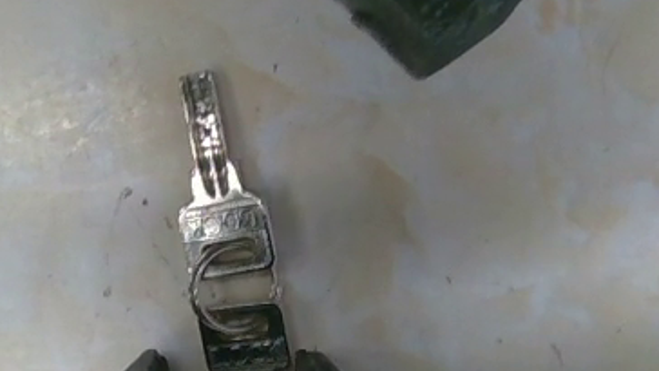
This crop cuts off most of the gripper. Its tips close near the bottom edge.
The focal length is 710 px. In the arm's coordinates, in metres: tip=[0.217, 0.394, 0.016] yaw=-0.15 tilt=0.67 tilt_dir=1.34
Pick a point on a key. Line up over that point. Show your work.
Key: pixel (223, 216)
Going straight down, the gripper lands at: (235, 362)
Error right in the image ≈ -0.003 m
Error up in the image ≈ 0.031 m
Image right, in the arm's axes = (cos(yaw), sin(yaw)) = (cos(-0.15), sin(-0.15)) = (0.989, -0.149)
Image up, in the arm's axes = (-sin(yaw), cos(yaw)) = (0.149, 0.989)
Move = error right × image right + error up × image up = -0.003 × (0.989, -0.149) + 0.031 × (0.149, 0.989) = (0.002, 0.031) m
Target = tip + move = (0.217, 0.394) + (0.002, 0.031) = (0.219, 0.425) m
Length of the move = √(0.002² + 0.031²) = 0.031 m
Lined up before the move (within 0.02 m)? 0.031 ≥ 0.02, so no
